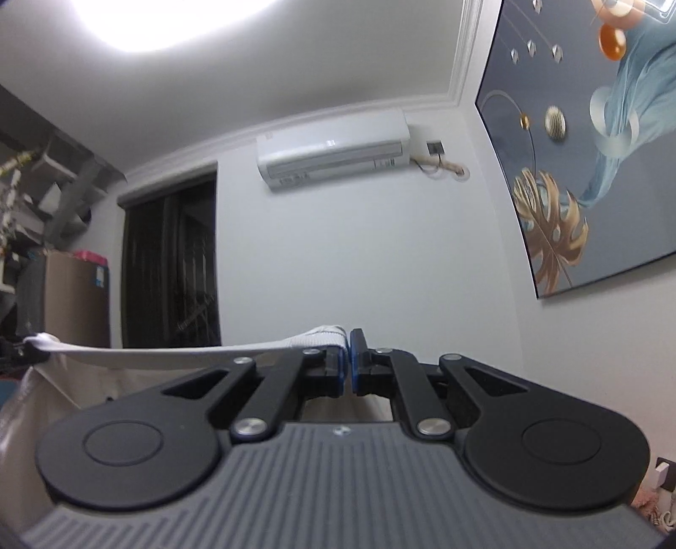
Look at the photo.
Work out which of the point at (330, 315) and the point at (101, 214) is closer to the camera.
Closer: the point at (330, 315)
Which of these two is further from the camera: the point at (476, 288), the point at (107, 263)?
The point at (107, 263) is the farther one.
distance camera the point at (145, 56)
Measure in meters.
It's about 1.01 meters away.
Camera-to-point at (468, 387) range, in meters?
Estimated at 0.07 meters.
